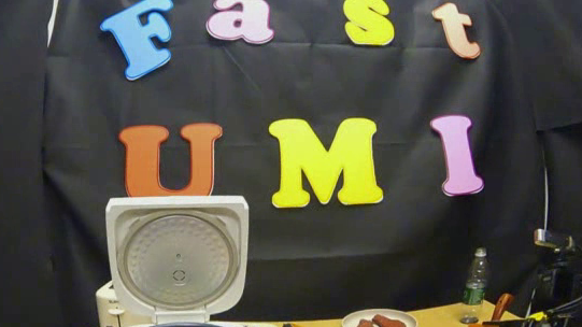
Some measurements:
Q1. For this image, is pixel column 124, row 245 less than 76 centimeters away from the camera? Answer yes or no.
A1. yes

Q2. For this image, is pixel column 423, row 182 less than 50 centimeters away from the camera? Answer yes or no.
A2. no

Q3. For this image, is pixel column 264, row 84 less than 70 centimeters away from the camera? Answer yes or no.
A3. no

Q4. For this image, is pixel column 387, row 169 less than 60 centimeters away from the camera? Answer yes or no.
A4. no

